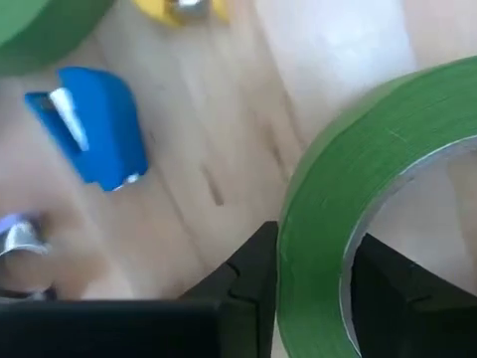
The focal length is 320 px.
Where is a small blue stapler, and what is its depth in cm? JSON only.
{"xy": [95, 134], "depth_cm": 10.0}
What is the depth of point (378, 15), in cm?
10.3
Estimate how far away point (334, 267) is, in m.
0.084
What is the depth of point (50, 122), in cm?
10.0
